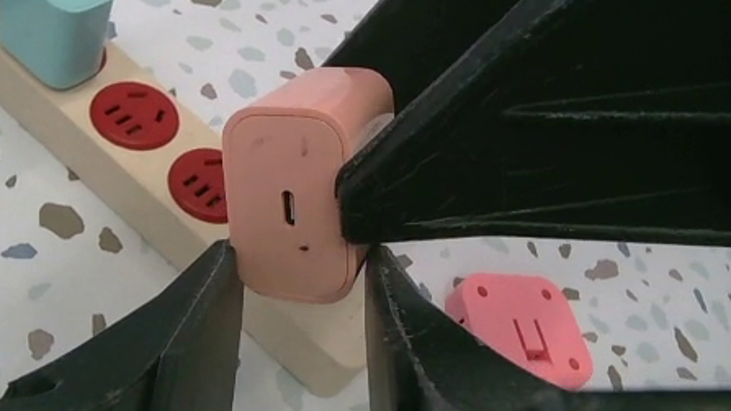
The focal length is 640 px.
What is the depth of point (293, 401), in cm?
25.0
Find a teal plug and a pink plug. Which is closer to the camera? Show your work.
Teal plug: at (53, 7), depth: about 22.9 cm
Pink plug: at (303, 184), depth: about 12.7 cm
Compare the depths: 12.7 < 22.9
Answer: pink plug
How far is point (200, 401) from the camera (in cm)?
8.7
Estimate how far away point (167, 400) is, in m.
0.070
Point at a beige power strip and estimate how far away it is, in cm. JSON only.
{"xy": [64, 121], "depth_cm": 25.8}
